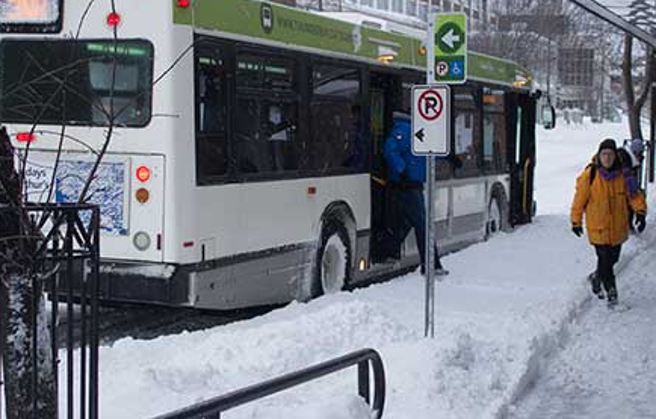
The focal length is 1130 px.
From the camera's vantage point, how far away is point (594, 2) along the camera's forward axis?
1585 centimetres

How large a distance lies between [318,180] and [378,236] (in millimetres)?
1918

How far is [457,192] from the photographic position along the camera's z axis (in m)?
15.8

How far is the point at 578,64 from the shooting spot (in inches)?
2778

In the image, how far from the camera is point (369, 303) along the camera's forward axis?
31.0 ft

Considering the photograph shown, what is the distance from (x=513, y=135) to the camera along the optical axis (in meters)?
18.6

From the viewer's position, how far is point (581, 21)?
1886 inches

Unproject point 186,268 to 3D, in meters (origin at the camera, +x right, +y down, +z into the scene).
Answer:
(-1.16, 0.48, 9.33)

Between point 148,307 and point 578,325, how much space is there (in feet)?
13.6

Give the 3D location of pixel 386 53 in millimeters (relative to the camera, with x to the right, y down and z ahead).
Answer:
(695, -1860, 13505)

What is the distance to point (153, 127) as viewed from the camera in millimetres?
9268

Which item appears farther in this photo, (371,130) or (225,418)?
(371,130)

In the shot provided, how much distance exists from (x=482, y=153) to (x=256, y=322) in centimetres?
799

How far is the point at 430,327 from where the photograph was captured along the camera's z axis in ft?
30.0

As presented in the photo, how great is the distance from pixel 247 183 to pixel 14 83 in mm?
2200

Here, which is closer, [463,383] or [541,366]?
[463,383]

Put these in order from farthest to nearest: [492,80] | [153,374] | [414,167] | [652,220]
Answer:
[652,220]
[492,80]
[414,167]
[153,374]

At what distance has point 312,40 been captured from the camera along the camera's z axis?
11505 mm

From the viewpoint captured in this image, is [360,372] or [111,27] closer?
[360,372]

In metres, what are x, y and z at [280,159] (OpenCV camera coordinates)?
(-0.46, -0.48, 10.92)

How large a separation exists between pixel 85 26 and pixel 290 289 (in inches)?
130

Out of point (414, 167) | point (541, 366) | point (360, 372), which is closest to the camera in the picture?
point (360, 372)

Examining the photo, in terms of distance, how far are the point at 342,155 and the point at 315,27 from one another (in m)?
1.47
